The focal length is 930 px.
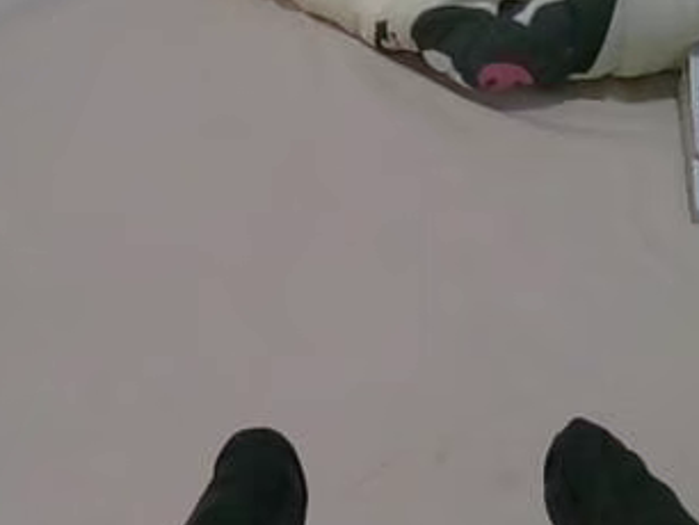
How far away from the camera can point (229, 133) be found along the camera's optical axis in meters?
0.714

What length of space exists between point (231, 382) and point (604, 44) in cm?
32.1

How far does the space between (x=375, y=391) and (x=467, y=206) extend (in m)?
0.151

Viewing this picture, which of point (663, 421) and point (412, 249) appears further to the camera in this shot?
point (412, 249)

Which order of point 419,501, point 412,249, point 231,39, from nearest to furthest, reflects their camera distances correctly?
point 419,501
point 412,249
point 231,39

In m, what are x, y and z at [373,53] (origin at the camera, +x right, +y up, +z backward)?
(0.019, 0.164, -0.746)

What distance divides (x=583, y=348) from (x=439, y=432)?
92 mm

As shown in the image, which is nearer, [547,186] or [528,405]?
[528,405]

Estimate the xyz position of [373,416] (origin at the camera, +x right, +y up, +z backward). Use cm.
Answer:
(1.3, -8.2, -49.2)

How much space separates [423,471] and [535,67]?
0.296 m

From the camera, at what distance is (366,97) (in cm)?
70.5

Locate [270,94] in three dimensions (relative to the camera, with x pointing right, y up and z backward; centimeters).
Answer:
(-6.1, 13.0, -73.8)

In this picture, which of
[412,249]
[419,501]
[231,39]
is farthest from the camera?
[231,39]

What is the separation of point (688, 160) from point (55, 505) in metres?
0.418

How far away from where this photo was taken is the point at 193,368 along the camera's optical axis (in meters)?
0.543

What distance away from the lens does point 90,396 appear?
0.545 m

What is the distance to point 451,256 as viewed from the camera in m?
0.566

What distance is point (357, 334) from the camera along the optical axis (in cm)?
53.6

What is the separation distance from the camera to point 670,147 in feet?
1.958

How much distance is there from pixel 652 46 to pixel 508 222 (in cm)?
15.2

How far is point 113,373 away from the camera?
555 millimetres

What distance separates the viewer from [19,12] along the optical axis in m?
0.944

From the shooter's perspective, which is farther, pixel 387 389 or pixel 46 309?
pixel 46 309
